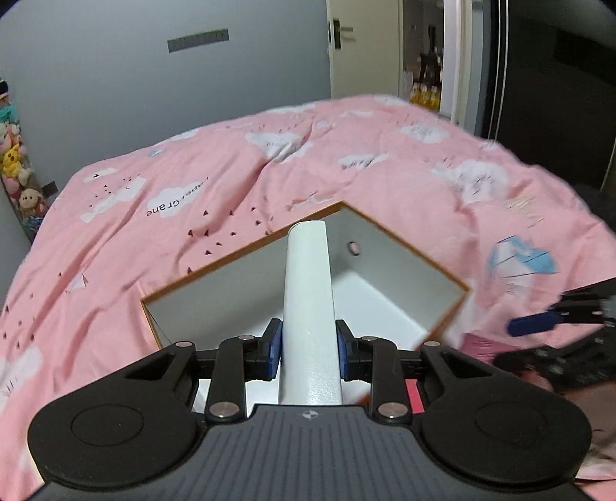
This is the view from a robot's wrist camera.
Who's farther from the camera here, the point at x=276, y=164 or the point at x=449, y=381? the point at x=276, y=164
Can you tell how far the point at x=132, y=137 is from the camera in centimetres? 156.2 cm
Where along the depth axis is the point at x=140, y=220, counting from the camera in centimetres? 57.6 cm
